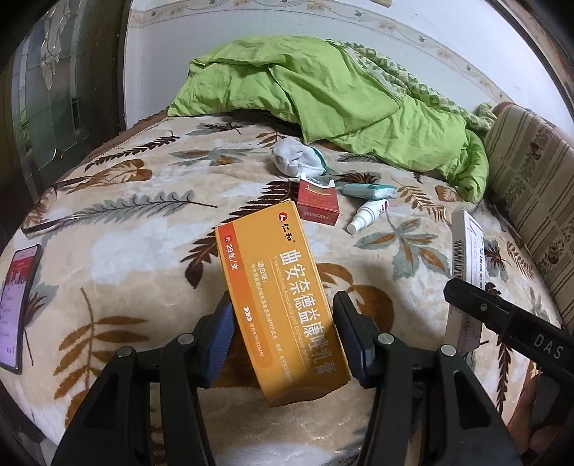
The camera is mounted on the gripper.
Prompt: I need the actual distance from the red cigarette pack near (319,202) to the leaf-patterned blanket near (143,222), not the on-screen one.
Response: They're about 219 millimetres apart.

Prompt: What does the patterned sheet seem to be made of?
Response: It seems to be made of woven fabric.

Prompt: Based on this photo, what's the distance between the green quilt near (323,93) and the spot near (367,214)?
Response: Looks like 362 millimetres.

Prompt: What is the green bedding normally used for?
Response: It's normally used to cover someone and keep them warm in bed.

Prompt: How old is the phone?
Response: I can't tell the phone's age from a photo.

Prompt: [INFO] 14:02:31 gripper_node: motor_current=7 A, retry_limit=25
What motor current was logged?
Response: The logged motor current was 7 A.

